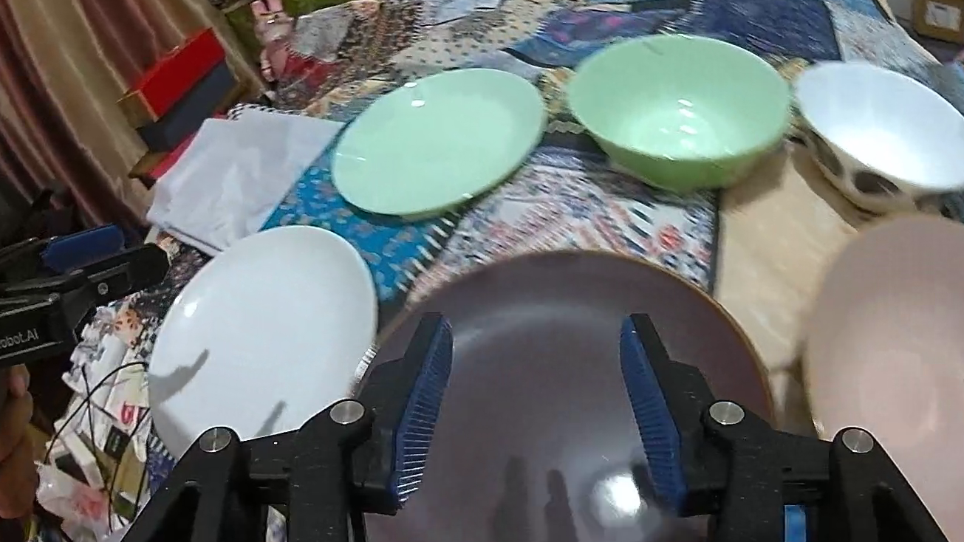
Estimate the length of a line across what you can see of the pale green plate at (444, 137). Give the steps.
True size ≈ 18.4 cm
Edge pixels: (340, 192), (537, 90)
Size in pixels = √((537 − 340)² + (192 − 90)²) = 222 px
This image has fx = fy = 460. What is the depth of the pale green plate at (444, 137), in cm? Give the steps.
Depth = focal length × true size / size in pixels = 460 × 18.4 / 222 = 38.1 cm
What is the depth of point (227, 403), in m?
0.232
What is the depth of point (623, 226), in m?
0.254
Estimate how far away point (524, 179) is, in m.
0.318
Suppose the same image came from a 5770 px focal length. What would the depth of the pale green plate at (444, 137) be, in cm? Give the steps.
Depth = focal length × true size / size in pixels = 5770 × 18.4 / 222 = 478.2 cm
